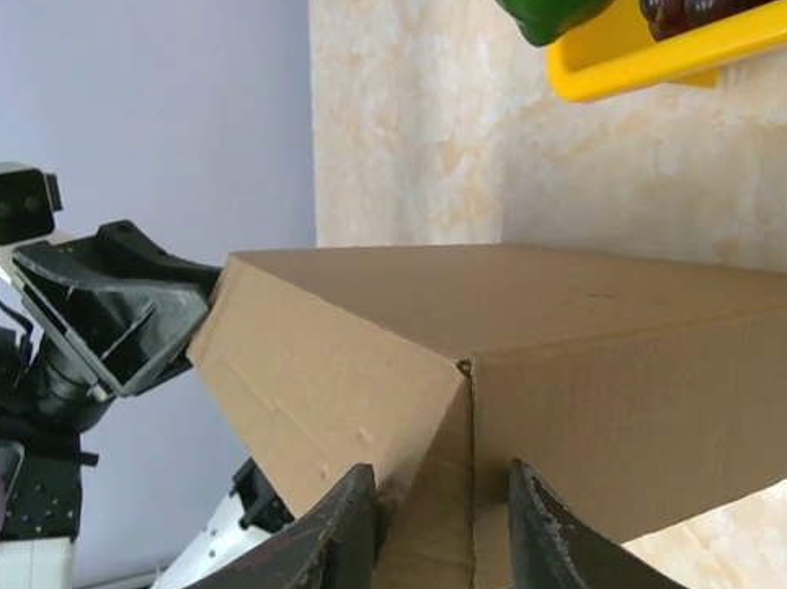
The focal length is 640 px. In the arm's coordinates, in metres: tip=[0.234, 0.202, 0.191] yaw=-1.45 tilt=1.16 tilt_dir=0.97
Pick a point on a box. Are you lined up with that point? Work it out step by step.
Box: pixel (662, 387)
Going straight down, the gripper lands at: (447, 475)
Gap right in the picture ≈ 0.008 m
Gap up in the picture ≈ 0.016 m
Picture right, in the arm's axes = (cos(yaw), sin(yaw)) = (cos(-1.45), sin(-1.45)) = (0.121, -0.993)
Picture up, in the arm's axes = (-sin(yaw), cos(yaw)) = (0.993, 0.121)
Move = gap right * picture right + gap up * picture up = 0.008 * (0.121, -0.993) + 0.016 * (0.993, 0.121) = (0.017, -0.006) m
Target = tip + move = (0.234, 0.202) + (0.017, -0.006) = (0.251, 0.196) m
Length of the move = sqrt(0.017^2 + (-0.006)^2) = 0.018 m
Lined up (within 0.02 m)? 0.018 < 0.02, so yes
